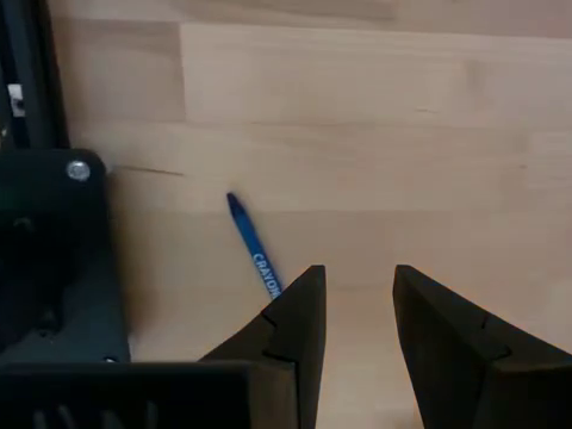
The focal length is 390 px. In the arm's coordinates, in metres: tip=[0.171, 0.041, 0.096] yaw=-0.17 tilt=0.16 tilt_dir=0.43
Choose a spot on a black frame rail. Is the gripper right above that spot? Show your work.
Black frame rail: at (12, 22)
Where the gripper would land: (314, 202)
Gap right in the image ≈ -0.131 m
Gap up in the image ≈ 0.086 m
Image right, in the arm's axes = (cos(yaw), sin(yaw)) = (cos(-0.17), sin(-0.17)) = (0.986, -0.169)
Image up, in the arm's axes = (-sin(yaw), cos(yaw)) = (0.169, 0.986)
Move = gap right × image right + gap up × image up = -0.131 × (0.986, -0.169) + 0.086 × (0.169, 0.986) = (-0.115, 0.107) m
Goal = tip + move = (0.171, 0.041) + (-0.115, 0.107) = (0.056, 0.148) m
Length of the move = √((-0.115)² + 0.107²) = 0.157 m
Lined up (within 0.02 m)? 0.157 ≥ 0.02, so no
